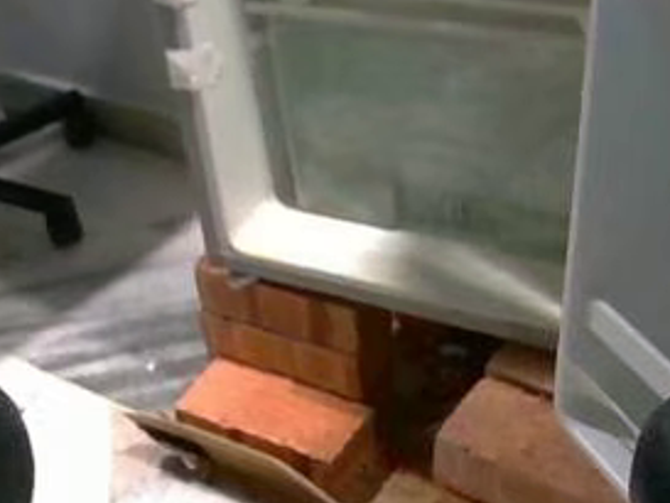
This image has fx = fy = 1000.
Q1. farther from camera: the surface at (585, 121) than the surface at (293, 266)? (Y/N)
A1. N

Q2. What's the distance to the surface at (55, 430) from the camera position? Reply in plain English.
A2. The photo places the surface at (55, 430) at a depth of 1.122m.

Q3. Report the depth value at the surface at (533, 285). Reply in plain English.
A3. The surface at (533, 285) appears at a camera distance of 0.880m.

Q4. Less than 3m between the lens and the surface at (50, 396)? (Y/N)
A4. Y

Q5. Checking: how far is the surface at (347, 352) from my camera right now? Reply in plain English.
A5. The surface at (347, 352) appears at a camera distance of 0.991m.

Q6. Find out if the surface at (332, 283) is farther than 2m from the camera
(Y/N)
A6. N

